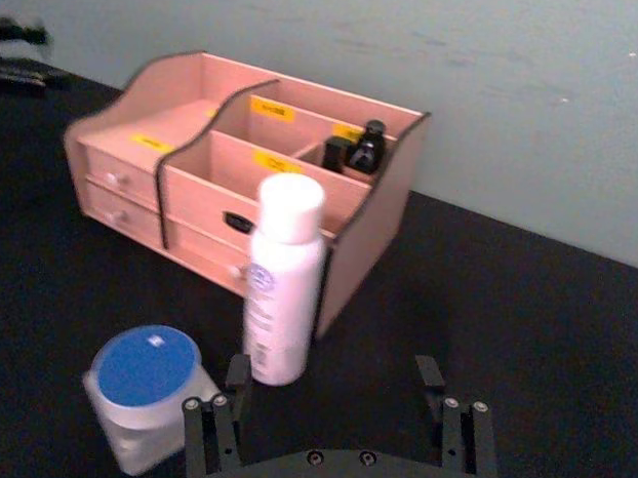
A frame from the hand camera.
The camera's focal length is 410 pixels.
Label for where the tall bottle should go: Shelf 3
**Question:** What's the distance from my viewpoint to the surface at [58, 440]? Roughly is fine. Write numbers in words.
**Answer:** twenty-three centimetres

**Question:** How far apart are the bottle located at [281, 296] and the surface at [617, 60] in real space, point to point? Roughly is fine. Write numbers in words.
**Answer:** forty-one centimetres

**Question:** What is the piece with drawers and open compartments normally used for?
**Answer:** Storing small items

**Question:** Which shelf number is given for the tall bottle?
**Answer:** Shelf 3

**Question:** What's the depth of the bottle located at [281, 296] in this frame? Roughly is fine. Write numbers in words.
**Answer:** twenty-three centimetres

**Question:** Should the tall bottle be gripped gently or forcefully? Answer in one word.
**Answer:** Gently

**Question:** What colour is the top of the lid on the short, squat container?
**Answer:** Blue

